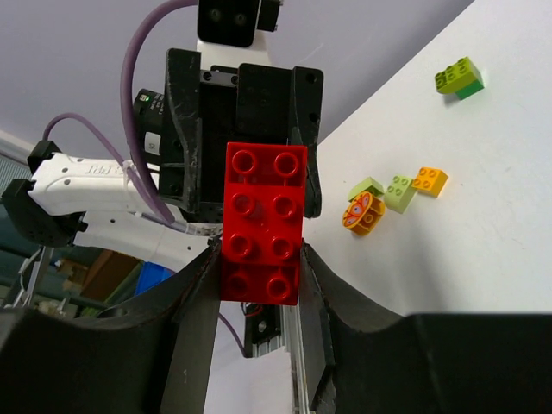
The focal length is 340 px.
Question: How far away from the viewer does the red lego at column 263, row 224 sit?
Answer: 131 mm or so.

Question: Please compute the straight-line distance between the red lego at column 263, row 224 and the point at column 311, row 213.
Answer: Just about 56 mm.

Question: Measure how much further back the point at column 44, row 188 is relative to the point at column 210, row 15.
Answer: I'd say 157 mm.

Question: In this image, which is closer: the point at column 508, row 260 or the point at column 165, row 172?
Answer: The point at column 165, row 172 sits closer.

